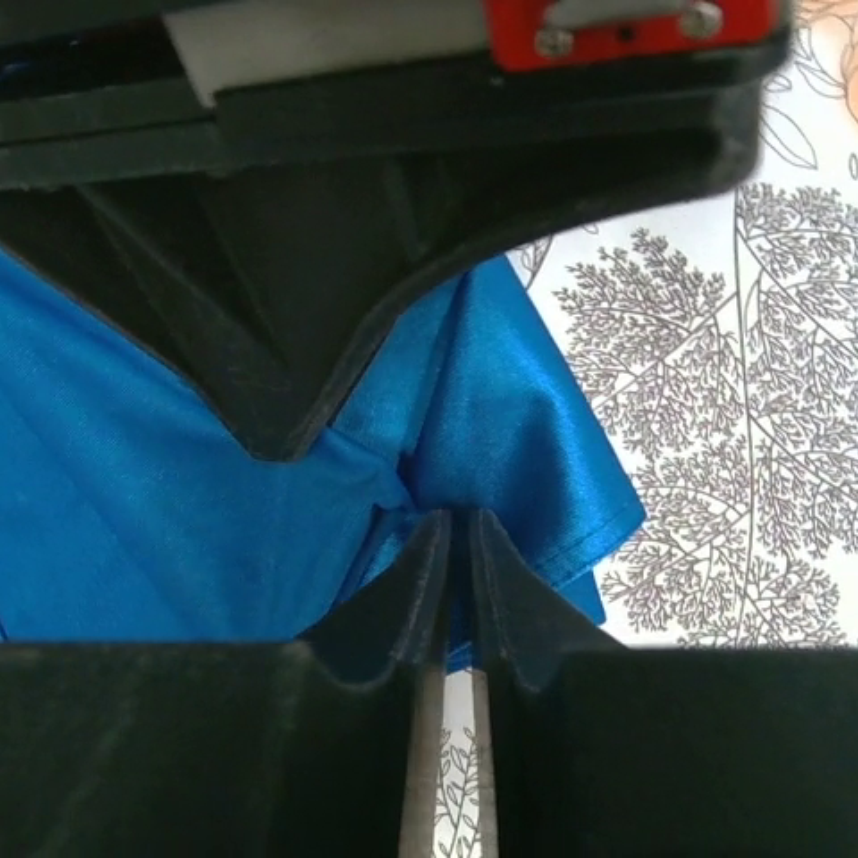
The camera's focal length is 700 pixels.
Q1. How far the fingers are from the cloth at <81, 504>? Report lengths in cm. Tell me briefly.
A1. 8.9 cm, roughly.

